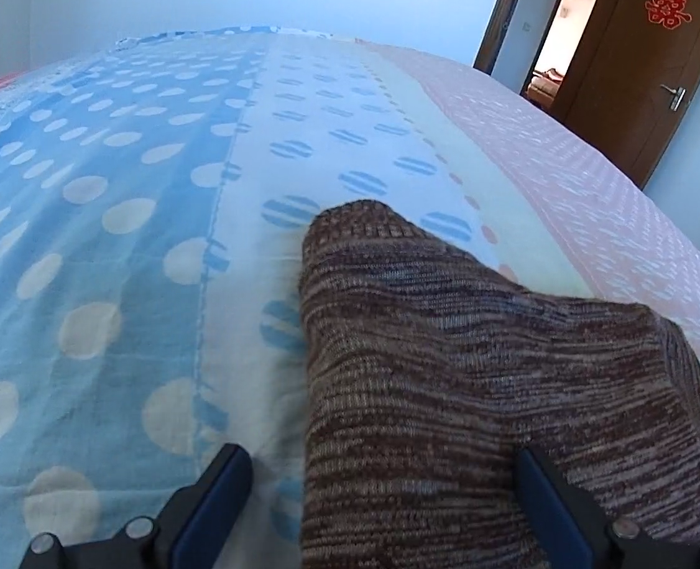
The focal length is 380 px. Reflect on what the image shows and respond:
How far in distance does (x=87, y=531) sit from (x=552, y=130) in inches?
28.24

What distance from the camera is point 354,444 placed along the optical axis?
84mm

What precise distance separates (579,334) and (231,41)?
83.5cm

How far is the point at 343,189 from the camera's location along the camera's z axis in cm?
22.5

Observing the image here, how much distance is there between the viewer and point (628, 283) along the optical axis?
23.3 centimetres

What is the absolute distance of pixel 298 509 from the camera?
99 mm

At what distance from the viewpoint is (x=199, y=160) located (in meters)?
0.228

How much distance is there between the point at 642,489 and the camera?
0.090 metres

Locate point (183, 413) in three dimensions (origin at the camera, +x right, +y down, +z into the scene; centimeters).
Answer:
(-5.7, 4.1, 11.5)

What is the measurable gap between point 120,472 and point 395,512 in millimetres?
88

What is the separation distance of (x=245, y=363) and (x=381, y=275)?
58 millimetres

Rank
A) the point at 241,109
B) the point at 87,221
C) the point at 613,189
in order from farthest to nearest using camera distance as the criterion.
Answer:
1. the point at 613,189
2. the point at 241,109
3. the point at 87,221

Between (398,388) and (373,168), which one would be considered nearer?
(398,388)

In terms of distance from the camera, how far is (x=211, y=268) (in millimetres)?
162

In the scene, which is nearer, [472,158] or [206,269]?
[206,269]

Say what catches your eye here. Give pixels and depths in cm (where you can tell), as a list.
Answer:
- brown door [651,50]
- folded brown knit garment [483,423]: 10.0 cm

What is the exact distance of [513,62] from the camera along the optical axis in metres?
3.272

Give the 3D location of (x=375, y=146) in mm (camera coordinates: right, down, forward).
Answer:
(18, -109, 287)
